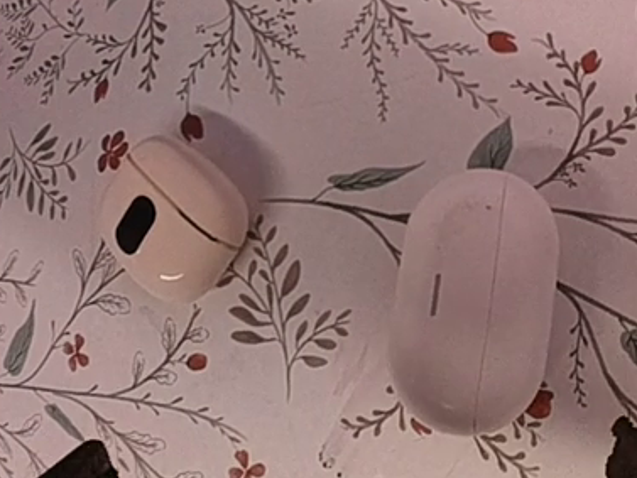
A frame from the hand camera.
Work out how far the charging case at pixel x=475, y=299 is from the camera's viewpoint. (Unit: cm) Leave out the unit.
13.2
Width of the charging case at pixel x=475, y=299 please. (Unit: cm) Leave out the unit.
3.9
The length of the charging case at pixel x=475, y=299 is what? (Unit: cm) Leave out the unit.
6.5
